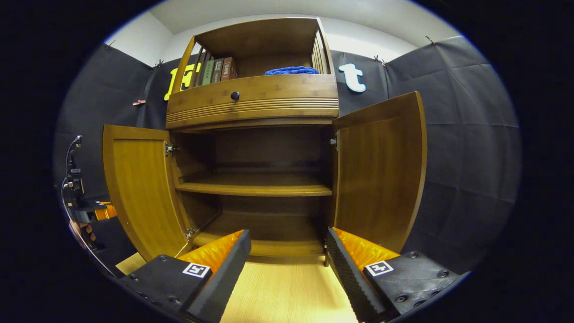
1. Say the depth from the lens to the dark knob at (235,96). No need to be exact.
13 centimetres.
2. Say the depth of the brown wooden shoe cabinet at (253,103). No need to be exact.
14 centimetres.
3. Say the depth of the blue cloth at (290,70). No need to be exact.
16 centimetres.
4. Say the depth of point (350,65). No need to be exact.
32 centimetres.
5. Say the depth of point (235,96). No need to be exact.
13 centimetres.
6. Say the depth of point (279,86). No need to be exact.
13 centimetres.
